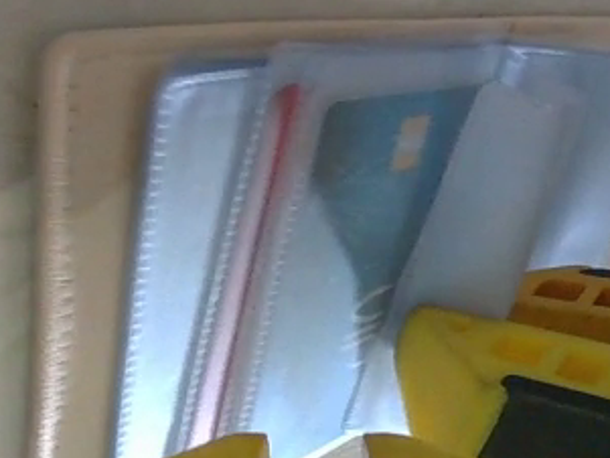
Could you check which is nearer to the camera, point (361, 59) or point (578, 179)?
a: point (578, 179)
b: point (361, 59)
b

distance camera point (157, 420)
a: 152 mm
b: 272 mm
a

how much further is point (282, 288) than point (171, 203) from the cam
a: 23 mm
b: 82 mm
c: 54 mm
d: 36 mm
a

How far into the scene is point (361, 171), counting from the camera?
a: 80 mm
b: 152 mm
c: 43 mm
b

